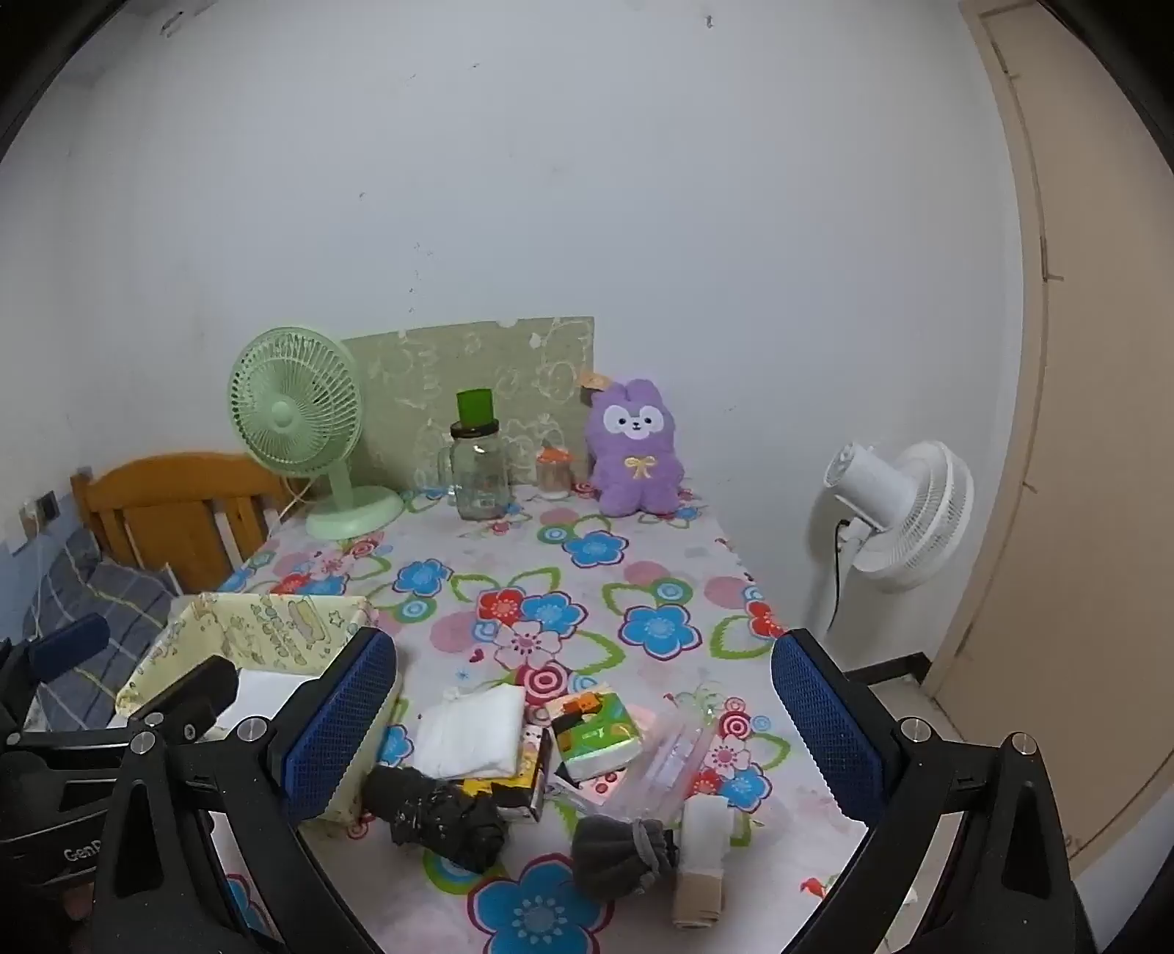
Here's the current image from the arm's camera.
Operator: Exchanging the white fan at pixel (915, 501) with the green desk fan at pixel (295, 402), does the white fan at pixel (915, 501) travel toward the image's left or right side?
Robot: Left.
Operator: Would taping a card over the left half of the image leave the white fan at pixel (915, 501) mostly uncovered?
Robot: Yes.
